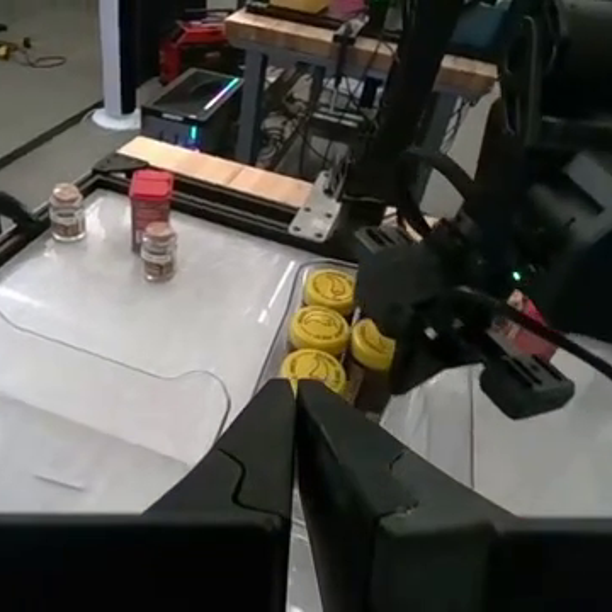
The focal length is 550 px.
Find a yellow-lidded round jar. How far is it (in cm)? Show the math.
Position in the image: (308, 364)
Edge pixels: (281, 368), (343, 372)
Size in pixels = sqrt((343 - 281)^2 + (372 - 368)^2) = 62 px
Real size ≈ 4.7 cm
Distance = focal length * real size / size in pixels = 550 * 4.7 / 62 = 41.7 cm
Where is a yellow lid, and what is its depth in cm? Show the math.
Position in the image: (317, 328)
Edge pixels: (292, 324), (348, 334)
Size in pixels = sqrt((348 - 292)^2 + (334 - 324)^2) = 57 px
Real size ≈ 4.6 cm
Distance = focal length * real size / size in pixels = 550 * 4.6 / 57 = 44.4 cm
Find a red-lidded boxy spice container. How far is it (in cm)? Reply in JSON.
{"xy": [153, 181], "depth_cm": 65.2}
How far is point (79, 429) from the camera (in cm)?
48.2
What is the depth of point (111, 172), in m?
0.80
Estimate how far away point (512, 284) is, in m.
0.32
